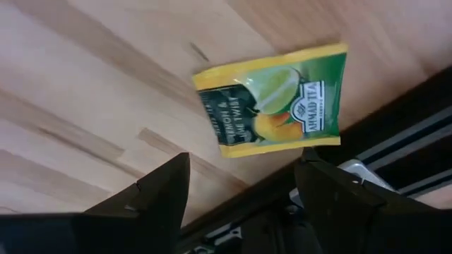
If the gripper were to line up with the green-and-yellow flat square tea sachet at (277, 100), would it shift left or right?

Right

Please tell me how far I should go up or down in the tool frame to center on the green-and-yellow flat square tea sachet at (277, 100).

Up 2.4 cm

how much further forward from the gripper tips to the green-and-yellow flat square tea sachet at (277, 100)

About 2.9 cm

